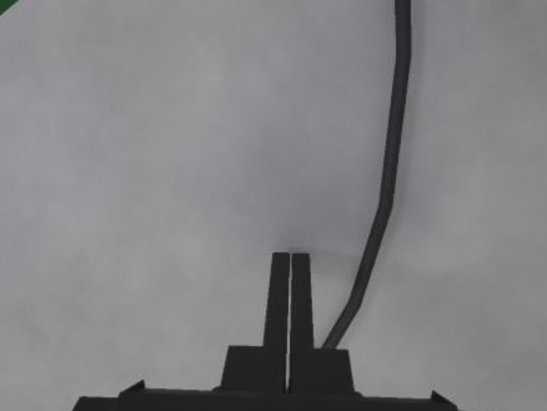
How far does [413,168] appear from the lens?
165mm

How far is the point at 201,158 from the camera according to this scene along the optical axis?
0.177 metres

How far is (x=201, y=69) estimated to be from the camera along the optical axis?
6.56 inches

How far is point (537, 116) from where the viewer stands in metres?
0.153

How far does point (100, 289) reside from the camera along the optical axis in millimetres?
202

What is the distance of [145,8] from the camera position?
0.536ft

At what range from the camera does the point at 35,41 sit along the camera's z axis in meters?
0.174

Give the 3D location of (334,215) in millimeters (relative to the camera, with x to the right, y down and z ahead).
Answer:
(29, 4, 175)

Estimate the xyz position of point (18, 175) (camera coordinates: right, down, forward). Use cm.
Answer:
(-12.8, -1.5, 19.2)

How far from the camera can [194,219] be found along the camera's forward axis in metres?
0.185

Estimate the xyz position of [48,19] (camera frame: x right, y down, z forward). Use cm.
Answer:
(-10.3, -8.6, 17.0)

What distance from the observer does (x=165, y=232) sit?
0.620 ft
